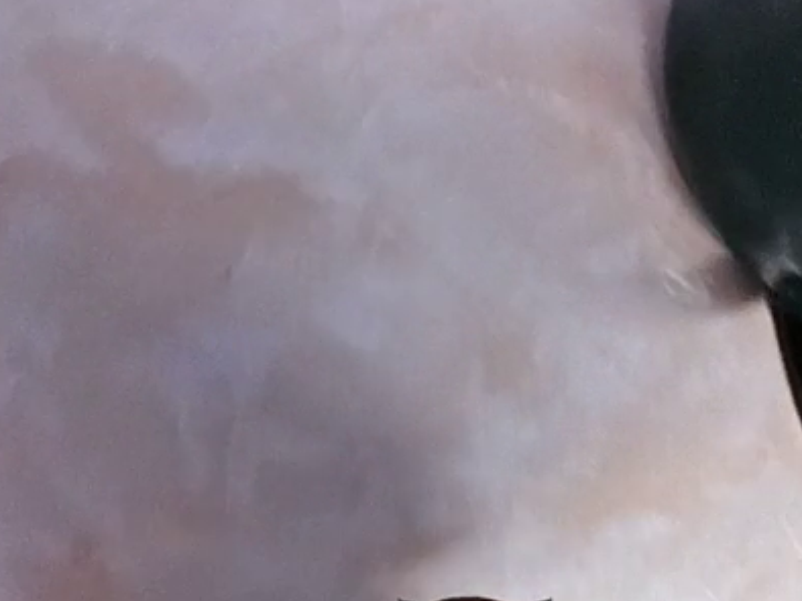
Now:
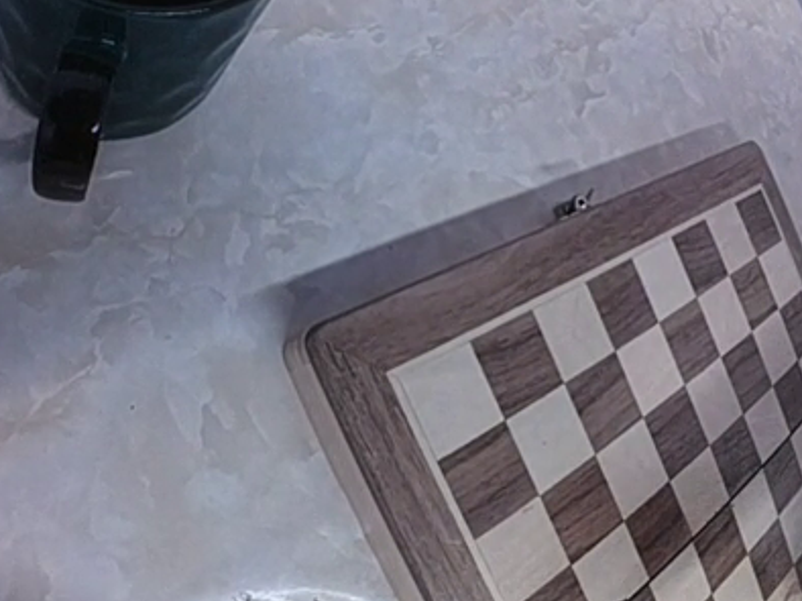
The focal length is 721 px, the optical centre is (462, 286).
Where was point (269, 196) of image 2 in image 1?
out of view
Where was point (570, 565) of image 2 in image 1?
out of view
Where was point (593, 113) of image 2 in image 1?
out of view
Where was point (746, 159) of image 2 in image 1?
out of view
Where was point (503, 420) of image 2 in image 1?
out of view
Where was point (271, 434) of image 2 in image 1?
out of view
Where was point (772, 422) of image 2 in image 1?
out of view
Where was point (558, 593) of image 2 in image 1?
out of view
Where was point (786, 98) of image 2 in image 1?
out of view
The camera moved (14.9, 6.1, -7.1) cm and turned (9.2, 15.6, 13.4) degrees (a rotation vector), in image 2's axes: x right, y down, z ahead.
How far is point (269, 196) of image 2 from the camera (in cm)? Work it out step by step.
In image 1: out of view, so can't triangulate
Estimated depth ≈ 24.4 cm
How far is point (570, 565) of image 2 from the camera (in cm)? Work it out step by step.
In image 1: out of view, so can't triangulate
Estimated depth ≈ 24.4 cm
